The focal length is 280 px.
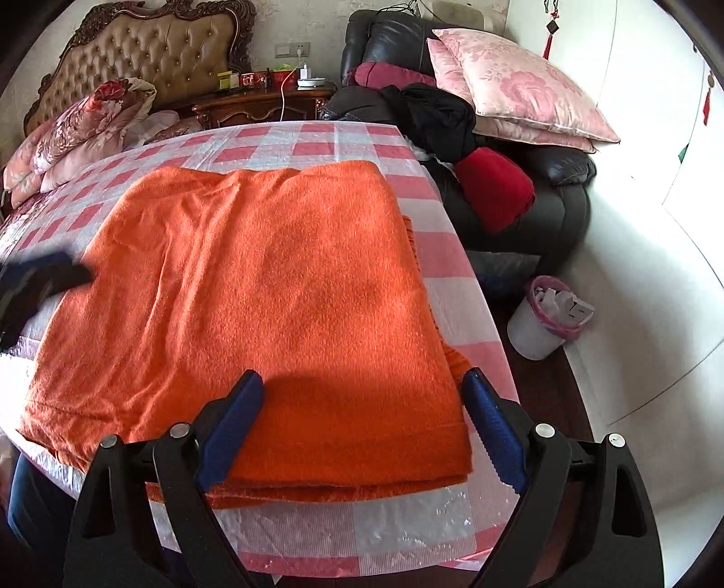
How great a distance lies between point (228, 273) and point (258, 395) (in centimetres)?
7.7

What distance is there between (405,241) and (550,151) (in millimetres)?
889

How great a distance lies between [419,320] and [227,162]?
345 mm

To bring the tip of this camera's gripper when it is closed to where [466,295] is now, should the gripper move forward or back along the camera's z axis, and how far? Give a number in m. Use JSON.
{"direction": "forward", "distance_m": 0.064}

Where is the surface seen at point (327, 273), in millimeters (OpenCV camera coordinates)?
(-19, -14, 143)

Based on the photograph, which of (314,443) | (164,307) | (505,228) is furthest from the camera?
(505,228)

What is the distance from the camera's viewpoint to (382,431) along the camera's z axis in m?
0.093

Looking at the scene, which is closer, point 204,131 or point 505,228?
point 204,131

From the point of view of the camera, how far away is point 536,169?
71.2cm

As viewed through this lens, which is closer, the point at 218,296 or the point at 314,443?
the point at 314,443

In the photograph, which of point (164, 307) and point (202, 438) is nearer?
point (202, 438)

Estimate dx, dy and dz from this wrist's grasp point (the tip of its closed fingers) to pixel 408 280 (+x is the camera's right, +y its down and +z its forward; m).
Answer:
(0.020, -0.046, 0.002)

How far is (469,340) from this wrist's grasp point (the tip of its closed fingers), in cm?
7.8

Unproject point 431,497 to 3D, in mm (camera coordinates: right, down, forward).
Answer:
(33, 96, 108)

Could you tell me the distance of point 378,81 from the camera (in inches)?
29.88

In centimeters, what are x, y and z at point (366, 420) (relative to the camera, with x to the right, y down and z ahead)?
(0.1, 4.5, 9.7)

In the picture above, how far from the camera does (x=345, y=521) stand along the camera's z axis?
0.323 ft

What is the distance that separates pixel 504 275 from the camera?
83.9cm

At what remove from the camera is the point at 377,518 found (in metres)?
0.101

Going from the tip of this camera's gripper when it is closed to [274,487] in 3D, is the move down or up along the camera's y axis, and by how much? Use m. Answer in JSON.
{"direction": "down", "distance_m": 0.034}

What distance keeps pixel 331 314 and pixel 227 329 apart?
5.3 cm

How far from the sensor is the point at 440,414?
0.093 metres

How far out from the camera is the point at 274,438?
9.2cm

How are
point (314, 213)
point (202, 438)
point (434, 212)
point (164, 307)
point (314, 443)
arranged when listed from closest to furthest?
point (202, 438), point (314, 443), point (164, 307), point (314, 213), point (434, 212)

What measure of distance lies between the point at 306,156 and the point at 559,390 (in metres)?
1.060

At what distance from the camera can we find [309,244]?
15.4 cm

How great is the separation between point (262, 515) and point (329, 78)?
1601mm
